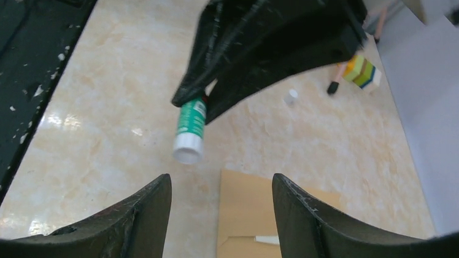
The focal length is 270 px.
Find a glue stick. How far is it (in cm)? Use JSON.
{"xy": [188, 147], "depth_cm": 16.7}
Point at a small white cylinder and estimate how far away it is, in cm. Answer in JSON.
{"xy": [291, 97], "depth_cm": 49.5}
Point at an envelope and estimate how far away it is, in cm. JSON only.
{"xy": [247, 257], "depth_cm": 34.0}
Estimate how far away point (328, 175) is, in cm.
46.8
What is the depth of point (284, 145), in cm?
45.4
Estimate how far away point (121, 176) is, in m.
0.319
